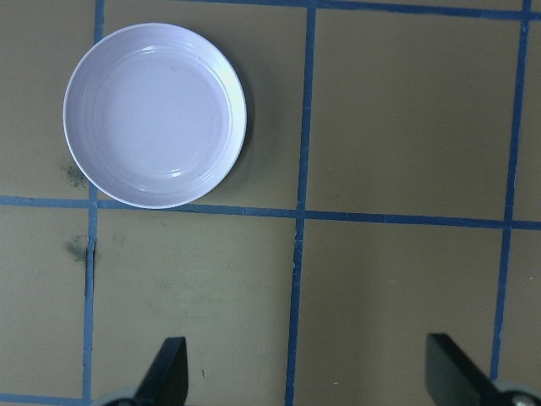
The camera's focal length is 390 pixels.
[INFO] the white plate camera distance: 17.5 inches
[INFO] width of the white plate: 7.8 inches
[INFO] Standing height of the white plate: 0.9 inches
